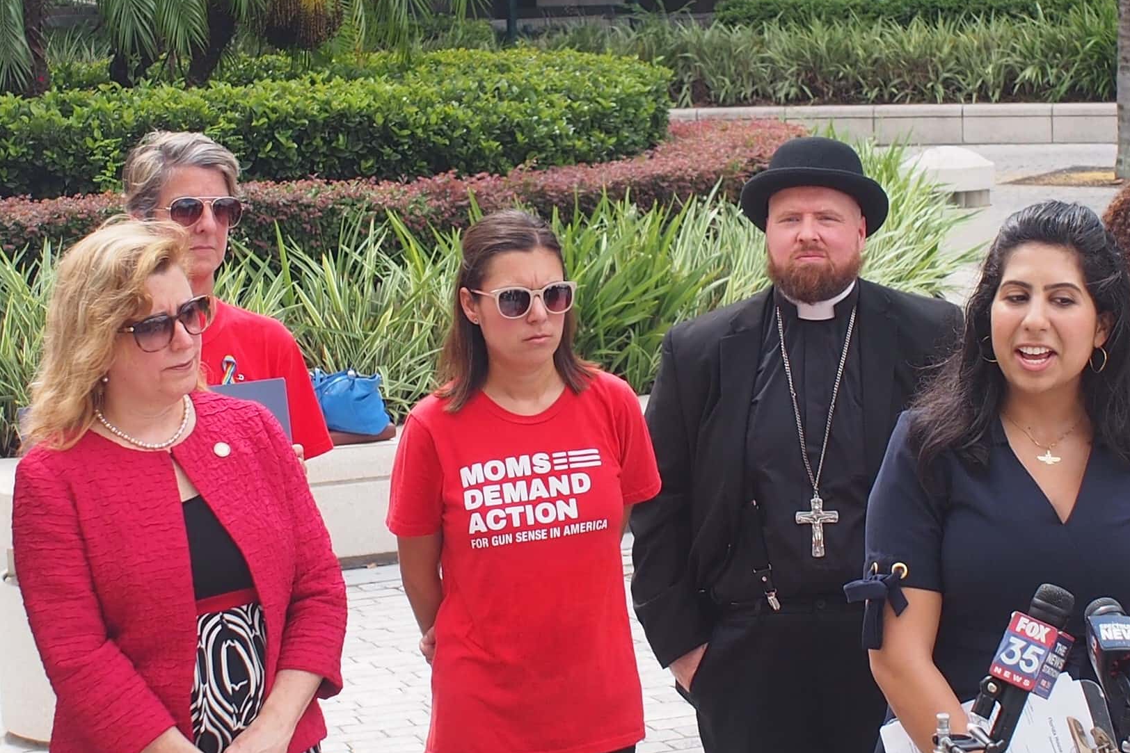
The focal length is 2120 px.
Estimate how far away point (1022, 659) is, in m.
2.988
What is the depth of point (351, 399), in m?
8.609
